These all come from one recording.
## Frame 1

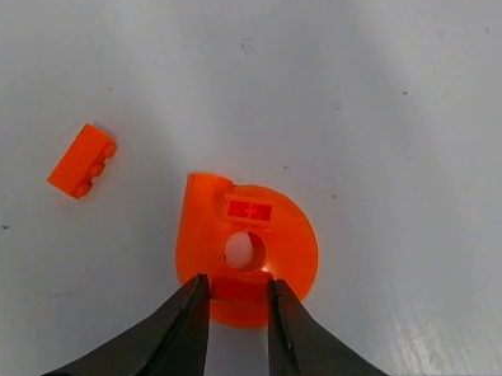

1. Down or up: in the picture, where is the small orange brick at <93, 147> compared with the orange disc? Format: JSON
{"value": "up"}
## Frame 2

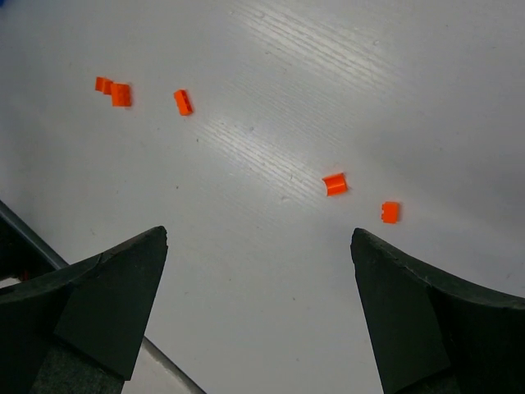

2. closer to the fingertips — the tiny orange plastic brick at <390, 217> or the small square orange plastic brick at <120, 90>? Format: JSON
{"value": "tiny orange plastic brick"}
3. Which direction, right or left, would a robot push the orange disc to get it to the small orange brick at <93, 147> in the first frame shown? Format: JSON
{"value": "left"}
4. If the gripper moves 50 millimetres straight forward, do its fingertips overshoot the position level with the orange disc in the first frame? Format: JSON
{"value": true}
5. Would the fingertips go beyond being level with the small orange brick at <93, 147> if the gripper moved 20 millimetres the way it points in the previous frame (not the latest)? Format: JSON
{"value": false}
